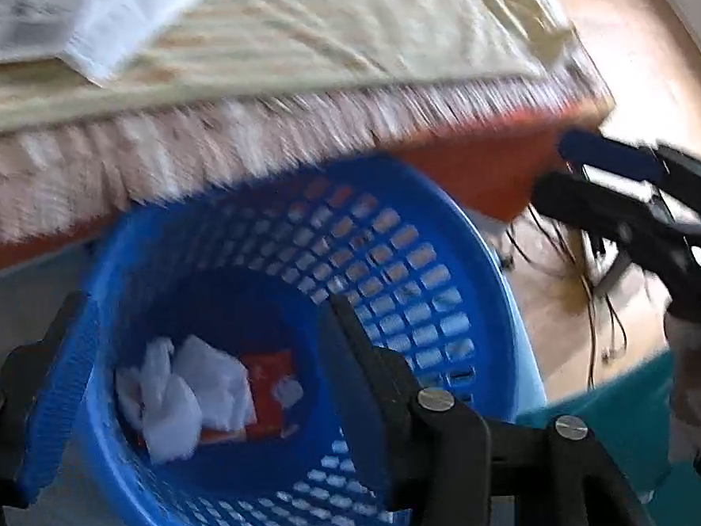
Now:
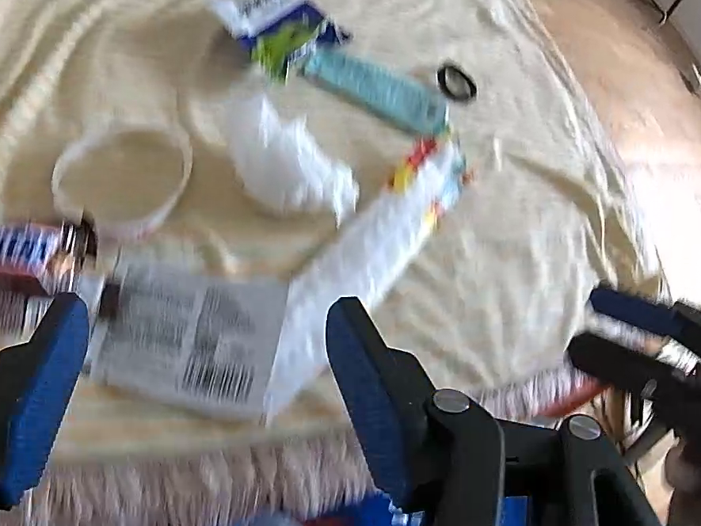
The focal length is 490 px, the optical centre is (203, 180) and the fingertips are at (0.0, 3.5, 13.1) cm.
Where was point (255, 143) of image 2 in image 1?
out of view
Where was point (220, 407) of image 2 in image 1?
[33, 60]
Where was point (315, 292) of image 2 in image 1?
out of view
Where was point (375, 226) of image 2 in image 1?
out of view
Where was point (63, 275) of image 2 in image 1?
out of view
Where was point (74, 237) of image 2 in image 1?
out of view
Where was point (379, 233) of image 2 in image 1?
out of view
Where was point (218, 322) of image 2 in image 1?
out of view
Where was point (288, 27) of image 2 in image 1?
out of view
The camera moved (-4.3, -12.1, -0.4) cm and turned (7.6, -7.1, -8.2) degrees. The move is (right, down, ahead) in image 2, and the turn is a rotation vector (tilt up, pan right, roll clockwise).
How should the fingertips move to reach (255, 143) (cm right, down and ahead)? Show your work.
In image 1: out of view, so can't triangulate
Depth ≈ 21.3 cm
Right of the camera = (x − centre x) × depth ÷ focal length = (255 − 203) × 21.3 ÷ 490 = 2.3 cm
Down from the camera = (y − centre y) × depth ÷ focal length = (143 − 180) × 21.3 ÷ 490 = -1.6 cm
From the fingertips = (right, down, depth) − fingertips = (2.3, -1.6, 21.3) − (0.0, 3.5, 13.1) = (2.3, -5.1, 8.2) cm
If I closed now, would that point be between the fingertips? no
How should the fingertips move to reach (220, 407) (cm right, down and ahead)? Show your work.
In image 1: (33, 60)
Lens distortion: too large to triangulate
Depth ≈ 18.7 cm
Right of the camera ≈ 0.7 cm
Down from the camera ≈ 9.4 cm
From the fingertips = (right, down, depth) − fingertips = (0.7, 9.4, 18.7) − (0.0, 3.5, 13.1) = (0.7, 5.9, 5.6) cm
If I closed now, would that point be between the fingertips? no
